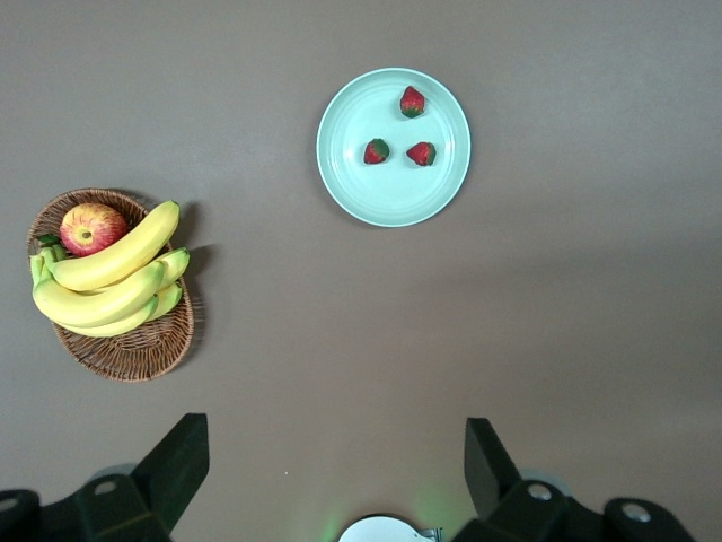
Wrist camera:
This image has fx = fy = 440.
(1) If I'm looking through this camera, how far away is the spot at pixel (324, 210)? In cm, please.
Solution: I'd say 60.6 cm.
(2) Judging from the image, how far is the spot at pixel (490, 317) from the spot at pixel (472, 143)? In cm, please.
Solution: Roughly 24.6 cm.
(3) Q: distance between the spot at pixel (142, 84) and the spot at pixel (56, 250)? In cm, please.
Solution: 24.2 cm
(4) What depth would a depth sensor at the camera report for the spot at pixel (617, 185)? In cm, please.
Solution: 59.6 cm.
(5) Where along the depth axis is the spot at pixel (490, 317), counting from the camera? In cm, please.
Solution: Close to 63.7 cm.
